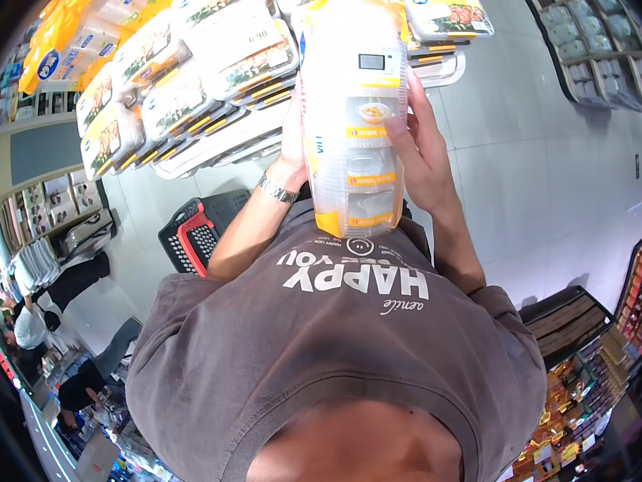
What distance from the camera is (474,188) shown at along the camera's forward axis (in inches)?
54.15

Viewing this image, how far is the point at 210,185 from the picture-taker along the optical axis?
1601mm

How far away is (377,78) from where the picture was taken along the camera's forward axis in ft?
0.607

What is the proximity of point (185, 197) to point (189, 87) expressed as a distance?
1524 millimetres

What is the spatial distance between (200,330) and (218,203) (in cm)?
100.5

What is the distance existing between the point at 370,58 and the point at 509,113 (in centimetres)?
177.4

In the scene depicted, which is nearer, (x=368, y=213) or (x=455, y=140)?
(x=368, y=213)

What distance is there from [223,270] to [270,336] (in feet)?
0.738

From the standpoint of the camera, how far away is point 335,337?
0.165m

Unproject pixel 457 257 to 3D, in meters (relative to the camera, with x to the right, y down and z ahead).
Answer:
(0.187, 0.022, 0.302)

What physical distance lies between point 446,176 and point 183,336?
305mm

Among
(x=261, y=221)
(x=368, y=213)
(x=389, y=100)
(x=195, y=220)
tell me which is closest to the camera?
(x=389, y=100)

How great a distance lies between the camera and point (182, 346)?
0.179 m

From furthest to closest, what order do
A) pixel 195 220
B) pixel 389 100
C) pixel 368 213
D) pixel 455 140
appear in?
1. pixel 455 140
2. pixel 195 220
3. pixel 368 213
4. pixel 389 100

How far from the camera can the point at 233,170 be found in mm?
1510

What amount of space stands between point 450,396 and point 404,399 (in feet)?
0.114

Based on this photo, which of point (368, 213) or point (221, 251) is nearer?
point (368, 213)

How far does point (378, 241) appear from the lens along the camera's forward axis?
316mm

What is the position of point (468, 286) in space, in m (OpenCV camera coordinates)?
(0.230, 0.071, 0.333)

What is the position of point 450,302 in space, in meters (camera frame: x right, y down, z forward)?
(0.127, 0.060, 0.213)

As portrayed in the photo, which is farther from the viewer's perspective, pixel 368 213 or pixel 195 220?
pixel 195 220

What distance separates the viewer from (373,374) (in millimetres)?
154

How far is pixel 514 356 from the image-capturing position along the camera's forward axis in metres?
0.168
